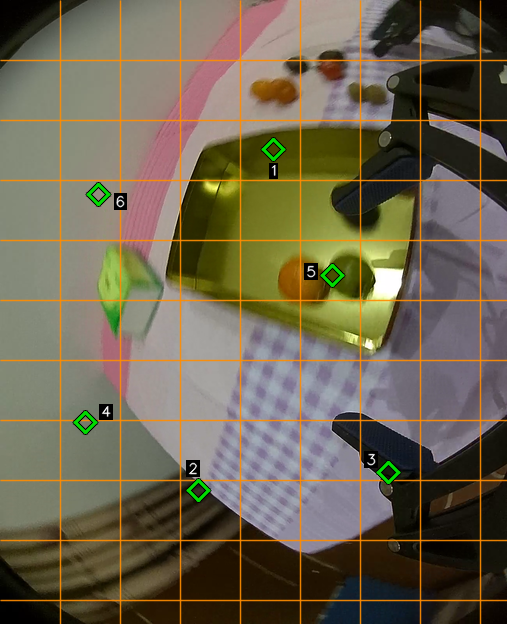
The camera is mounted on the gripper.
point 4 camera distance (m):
0.472
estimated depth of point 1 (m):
0.218
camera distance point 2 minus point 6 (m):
0.501
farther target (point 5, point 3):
point 5
